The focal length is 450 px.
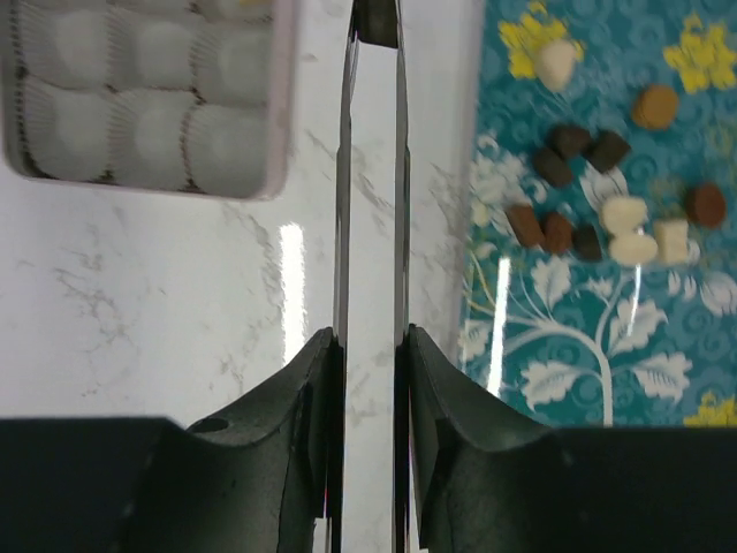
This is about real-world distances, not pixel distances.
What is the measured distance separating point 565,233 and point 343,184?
180 millimetres

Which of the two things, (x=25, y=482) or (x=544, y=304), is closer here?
(x=25, y=482)

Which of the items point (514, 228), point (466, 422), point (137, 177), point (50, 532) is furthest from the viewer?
point (514, 228)

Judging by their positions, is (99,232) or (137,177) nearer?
(137,177)

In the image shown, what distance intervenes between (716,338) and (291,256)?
376 millimetres

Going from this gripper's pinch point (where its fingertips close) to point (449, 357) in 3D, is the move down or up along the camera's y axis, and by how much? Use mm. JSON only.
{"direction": "down", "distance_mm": 51}

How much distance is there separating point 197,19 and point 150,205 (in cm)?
14.6

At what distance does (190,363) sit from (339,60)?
0.280 m

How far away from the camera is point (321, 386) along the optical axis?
0.097 metres

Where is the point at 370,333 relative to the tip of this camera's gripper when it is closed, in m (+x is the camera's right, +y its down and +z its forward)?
(-0.003, 0.029, 0.241)

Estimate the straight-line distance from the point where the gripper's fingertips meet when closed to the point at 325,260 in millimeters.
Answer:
234

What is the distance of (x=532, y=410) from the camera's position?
0.403 m

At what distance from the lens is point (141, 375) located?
1.293ft

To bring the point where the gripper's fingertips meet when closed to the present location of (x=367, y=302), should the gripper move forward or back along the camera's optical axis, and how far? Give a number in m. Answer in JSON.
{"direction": "forward", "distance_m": 0.235}

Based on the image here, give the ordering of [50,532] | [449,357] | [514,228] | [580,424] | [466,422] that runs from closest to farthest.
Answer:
[50,532]
[466,422]
[514,228]
[449,357]
[580,424]

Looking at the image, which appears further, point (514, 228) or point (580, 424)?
point (580, 424)

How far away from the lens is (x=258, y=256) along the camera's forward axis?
37.5 centimetres

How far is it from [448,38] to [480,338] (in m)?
0.242

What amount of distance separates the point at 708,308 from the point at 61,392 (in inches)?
22.51

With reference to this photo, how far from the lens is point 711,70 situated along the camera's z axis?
0.348 m

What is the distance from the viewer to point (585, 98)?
0.350m

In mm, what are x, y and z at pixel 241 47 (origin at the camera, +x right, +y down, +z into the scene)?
(-95, -163, 317)

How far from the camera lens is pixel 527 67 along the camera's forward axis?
0.345 metres

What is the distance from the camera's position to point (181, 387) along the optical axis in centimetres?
39.7

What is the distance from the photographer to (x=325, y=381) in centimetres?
10.3

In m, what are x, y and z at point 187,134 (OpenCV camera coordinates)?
(-0.135, -0.104, 0.324)

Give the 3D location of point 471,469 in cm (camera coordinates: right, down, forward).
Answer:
(1.0, 2.0, 4.8)
